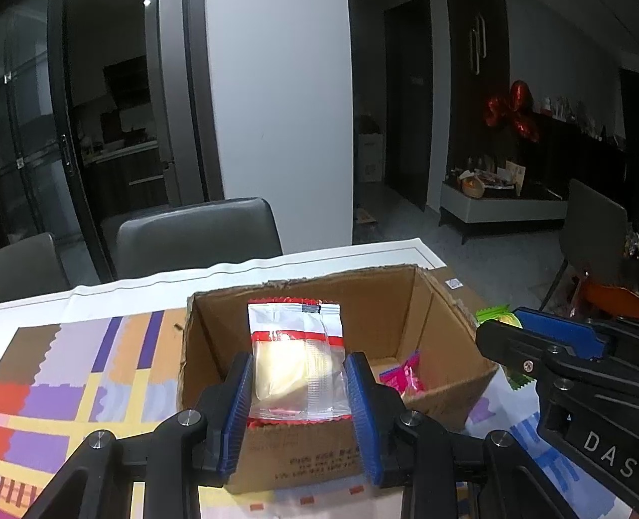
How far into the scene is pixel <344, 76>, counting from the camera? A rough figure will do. 1.16 meters
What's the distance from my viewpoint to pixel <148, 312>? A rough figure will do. 0.48 meters
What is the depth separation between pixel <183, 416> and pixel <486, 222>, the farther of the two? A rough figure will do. 2.23 meters
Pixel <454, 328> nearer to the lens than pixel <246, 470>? no
